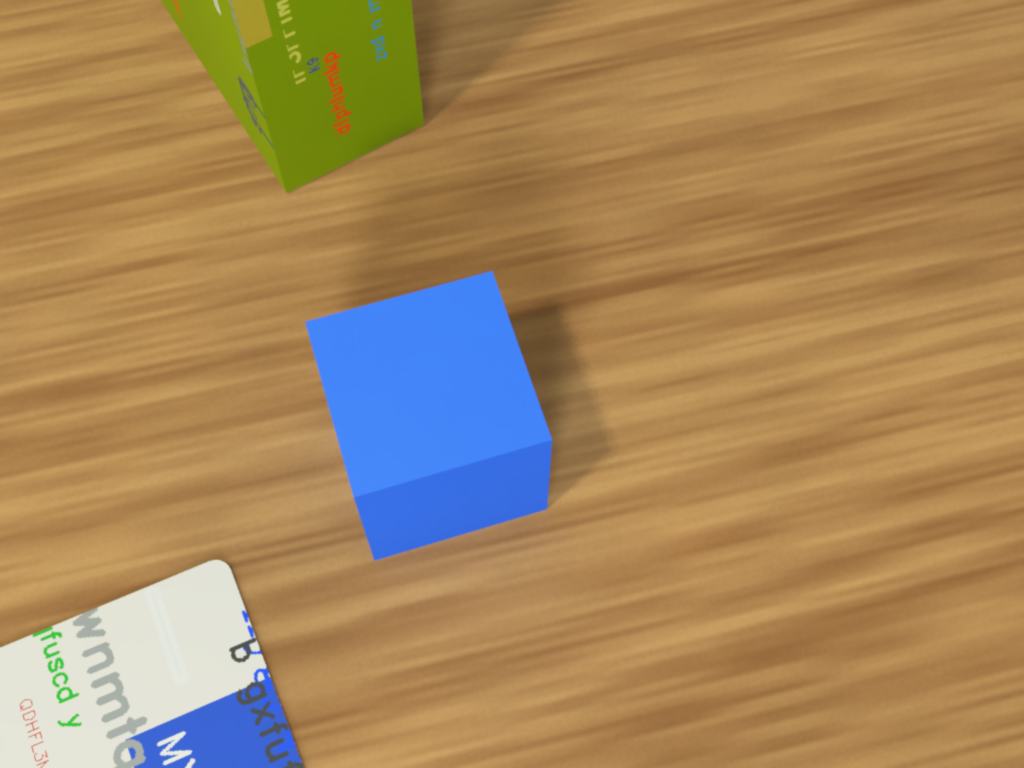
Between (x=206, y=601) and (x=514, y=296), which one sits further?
(x=514, y=296)

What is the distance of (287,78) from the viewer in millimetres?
249

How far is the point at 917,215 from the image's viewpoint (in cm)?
27.8

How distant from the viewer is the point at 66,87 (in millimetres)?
293

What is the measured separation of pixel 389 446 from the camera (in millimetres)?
216

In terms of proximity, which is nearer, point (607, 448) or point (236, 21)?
point (236, 21)

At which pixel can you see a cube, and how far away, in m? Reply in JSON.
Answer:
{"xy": [433, 414], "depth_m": 0.219}

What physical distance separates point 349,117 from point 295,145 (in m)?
0.013

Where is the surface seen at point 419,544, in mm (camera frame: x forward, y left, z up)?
(244, 18, -31)

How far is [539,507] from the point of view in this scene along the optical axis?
0.246m

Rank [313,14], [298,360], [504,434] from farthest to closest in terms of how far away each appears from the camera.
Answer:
[298,360] → [313,14] → [504,434]

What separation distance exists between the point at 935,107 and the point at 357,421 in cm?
15.9

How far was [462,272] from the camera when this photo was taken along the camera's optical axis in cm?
27.2

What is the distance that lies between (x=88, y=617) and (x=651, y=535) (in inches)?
4.25

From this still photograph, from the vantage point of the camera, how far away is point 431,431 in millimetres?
218

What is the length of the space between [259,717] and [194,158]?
0.126m

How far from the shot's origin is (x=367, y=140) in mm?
280

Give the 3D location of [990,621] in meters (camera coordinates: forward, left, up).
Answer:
(0.239, -0.090, -0.045)
